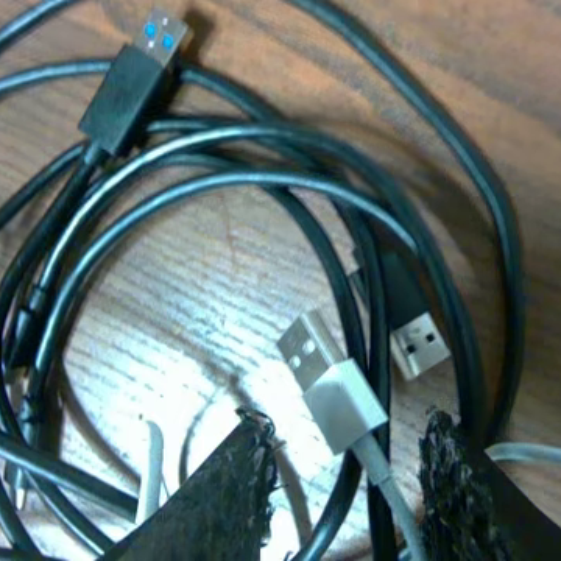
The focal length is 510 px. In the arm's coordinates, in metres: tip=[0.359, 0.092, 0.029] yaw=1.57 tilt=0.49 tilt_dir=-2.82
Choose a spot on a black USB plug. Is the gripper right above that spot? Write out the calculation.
Black USB plug: at (139, 77)
Where the gripper would land: (344, 447)
Error right in the picture ≈ -0.059 m
Error up in the picture ≈ 0.089 m
Picture right, in the arm's axes = (cos(yaw), sin(yaw)) = (cos(1.57), sin(1.57)) = (0.001, 1.000)
Picture up, in the arm's axes = (-sin(yaw), cos(yaw)) = (-1.000, 0.001)
Move = error right × picture right + error up × picture up = -0.059 × (0.001, 1.000) + 0.089 × (-1.000, 0.001) = (-0.089, -0.059) m
New position = tip + move = (0.359, 0.092) + (-0.089, -0.059) = (0.270, 0.033) m
Length of the move = √((-0.089)² + (-0.059)²) = 0.107 m
Lined up (within 0.02 m)? 0.107 ≥ 0.02, so no
